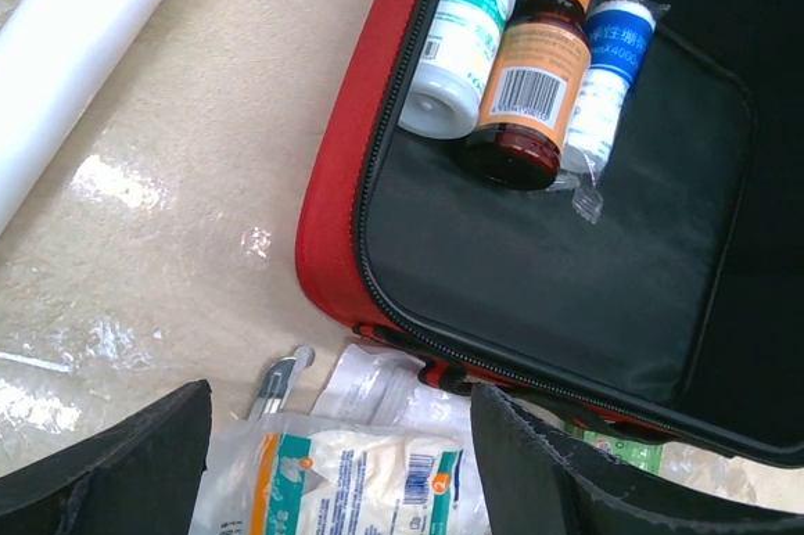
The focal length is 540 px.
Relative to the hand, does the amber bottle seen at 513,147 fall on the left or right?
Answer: right
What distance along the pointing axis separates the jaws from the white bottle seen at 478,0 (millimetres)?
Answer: 153
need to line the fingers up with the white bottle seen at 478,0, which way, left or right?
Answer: right
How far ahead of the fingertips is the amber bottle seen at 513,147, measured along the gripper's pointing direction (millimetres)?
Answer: 120
